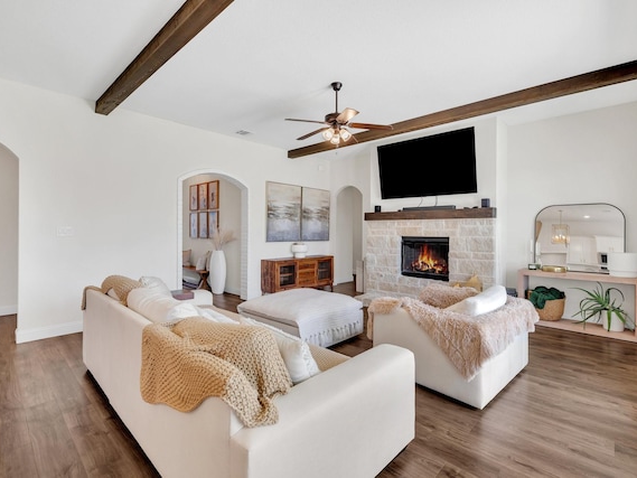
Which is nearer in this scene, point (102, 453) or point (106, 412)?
point (102, 453)

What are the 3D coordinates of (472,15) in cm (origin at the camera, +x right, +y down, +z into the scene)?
(110, -159, 234)

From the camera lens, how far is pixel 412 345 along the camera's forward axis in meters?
2.51

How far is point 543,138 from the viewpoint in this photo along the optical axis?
447cm

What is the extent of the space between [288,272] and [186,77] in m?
3.50

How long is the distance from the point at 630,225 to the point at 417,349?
344 cm

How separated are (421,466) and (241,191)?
509 cm

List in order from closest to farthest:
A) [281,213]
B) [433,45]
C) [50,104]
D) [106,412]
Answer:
[106,412] → [433,45] → [50,104] → [281,213]

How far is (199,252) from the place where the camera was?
719 centimetres

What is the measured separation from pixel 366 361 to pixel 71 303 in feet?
13.0

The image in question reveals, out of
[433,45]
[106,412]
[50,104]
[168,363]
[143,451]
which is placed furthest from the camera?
[50,104]

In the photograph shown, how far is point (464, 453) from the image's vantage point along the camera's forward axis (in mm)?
1793

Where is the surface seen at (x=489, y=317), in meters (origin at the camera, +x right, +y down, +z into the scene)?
(1.21, 0.55, 2.32)

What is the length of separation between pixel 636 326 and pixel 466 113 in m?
3.04

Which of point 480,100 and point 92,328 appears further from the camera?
point 480,100

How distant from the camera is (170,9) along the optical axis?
2366 millimetres

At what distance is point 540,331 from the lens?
395 centimetres

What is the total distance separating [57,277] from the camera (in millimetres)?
3927

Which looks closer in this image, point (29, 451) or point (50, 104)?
point (29, 451)

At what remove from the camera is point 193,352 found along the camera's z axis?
1.30m

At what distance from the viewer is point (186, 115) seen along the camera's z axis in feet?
14.9

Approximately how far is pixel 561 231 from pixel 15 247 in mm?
7572

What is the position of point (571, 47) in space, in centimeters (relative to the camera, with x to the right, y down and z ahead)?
(213, -161, 275)
